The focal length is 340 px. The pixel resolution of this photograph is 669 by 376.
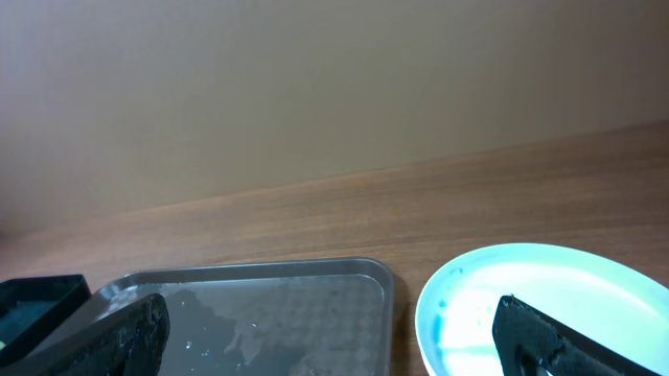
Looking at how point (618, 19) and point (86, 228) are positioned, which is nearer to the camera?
point (618, 19)

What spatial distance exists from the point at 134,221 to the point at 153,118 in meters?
0.219

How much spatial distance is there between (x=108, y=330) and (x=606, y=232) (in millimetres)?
435

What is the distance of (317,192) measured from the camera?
0.605 meters

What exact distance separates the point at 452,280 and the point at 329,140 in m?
0.362

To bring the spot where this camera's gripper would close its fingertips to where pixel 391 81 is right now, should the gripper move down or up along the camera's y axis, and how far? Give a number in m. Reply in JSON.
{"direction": "up", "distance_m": 0.205}

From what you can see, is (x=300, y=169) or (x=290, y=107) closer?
(x=290, y=107)

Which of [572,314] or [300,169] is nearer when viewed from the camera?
[572,314]

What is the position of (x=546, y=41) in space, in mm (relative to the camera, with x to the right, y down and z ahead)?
(317, -215, 496)

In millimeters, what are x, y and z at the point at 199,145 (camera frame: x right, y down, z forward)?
(-254, -79, 651)

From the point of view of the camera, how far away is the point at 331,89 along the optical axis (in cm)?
56.8

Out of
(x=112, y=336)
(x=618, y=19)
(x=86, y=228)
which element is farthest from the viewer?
(x=86, y=228)

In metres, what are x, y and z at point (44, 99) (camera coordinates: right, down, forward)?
(-0.553, -0.168, 0.646)

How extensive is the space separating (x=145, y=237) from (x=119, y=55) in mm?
323

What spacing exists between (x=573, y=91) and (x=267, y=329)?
562 mm

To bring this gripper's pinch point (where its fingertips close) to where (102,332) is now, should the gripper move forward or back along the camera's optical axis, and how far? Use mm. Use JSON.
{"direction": "back", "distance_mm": 26}

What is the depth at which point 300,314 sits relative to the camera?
0.348 meters

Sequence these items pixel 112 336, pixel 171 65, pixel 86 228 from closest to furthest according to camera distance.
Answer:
pixel 112 336
pixel 171 65
pixel 86 228

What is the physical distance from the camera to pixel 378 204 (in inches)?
20.23

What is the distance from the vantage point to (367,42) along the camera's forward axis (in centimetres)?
52.6

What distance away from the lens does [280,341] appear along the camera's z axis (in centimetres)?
32.3

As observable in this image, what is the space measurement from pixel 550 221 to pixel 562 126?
0.832 feet

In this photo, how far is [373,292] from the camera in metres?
0.350

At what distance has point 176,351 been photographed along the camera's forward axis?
1.128ft

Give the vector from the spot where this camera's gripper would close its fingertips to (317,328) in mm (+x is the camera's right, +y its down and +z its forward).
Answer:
(-13, 101, 231)

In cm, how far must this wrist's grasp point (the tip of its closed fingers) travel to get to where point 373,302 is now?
26.0

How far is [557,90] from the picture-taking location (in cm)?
52.6
